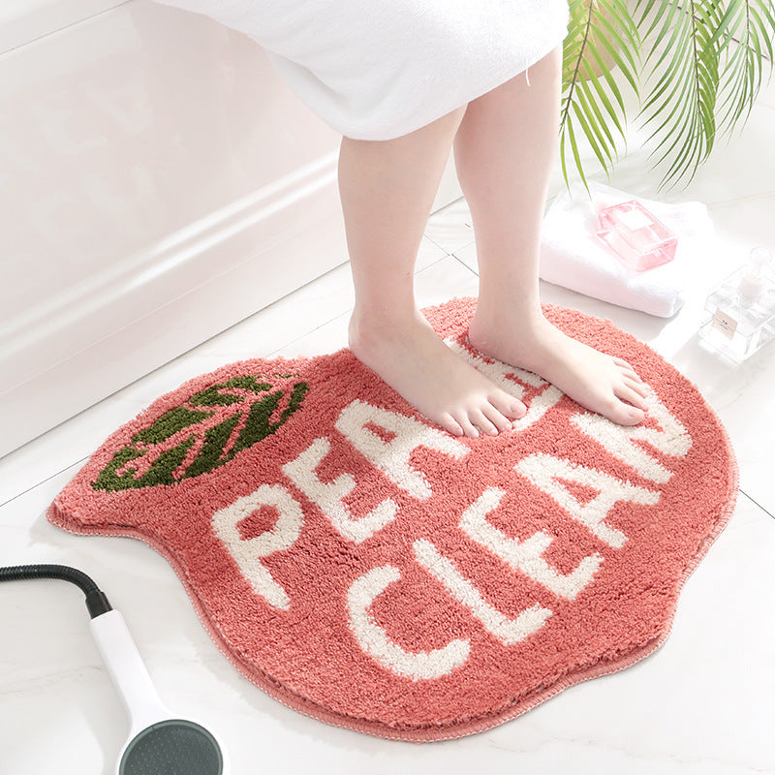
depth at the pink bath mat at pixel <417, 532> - 4.7 feet
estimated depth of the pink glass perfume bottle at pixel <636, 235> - 5.4 feet
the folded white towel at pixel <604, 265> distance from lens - 5.4 feet
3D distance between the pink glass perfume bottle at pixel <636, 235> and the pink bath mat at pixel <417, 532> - 1.6 feet
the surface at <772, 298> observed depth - 5.1 feet
